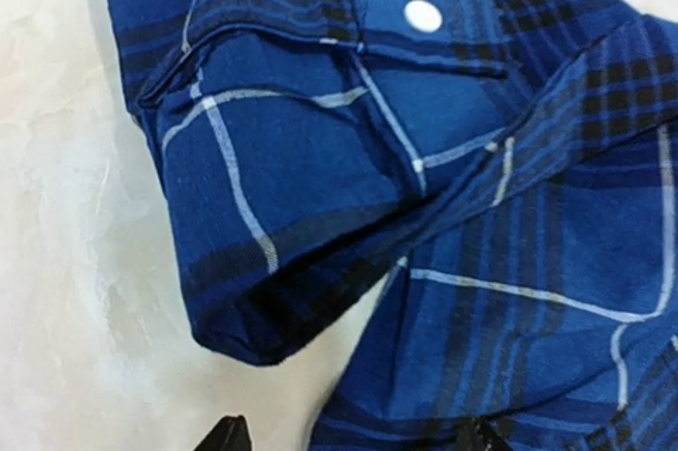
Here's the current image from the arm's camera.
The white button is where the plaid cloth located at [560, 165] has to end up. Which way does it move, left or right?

left

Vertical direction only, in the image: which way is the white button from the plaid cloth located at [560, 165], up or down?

up

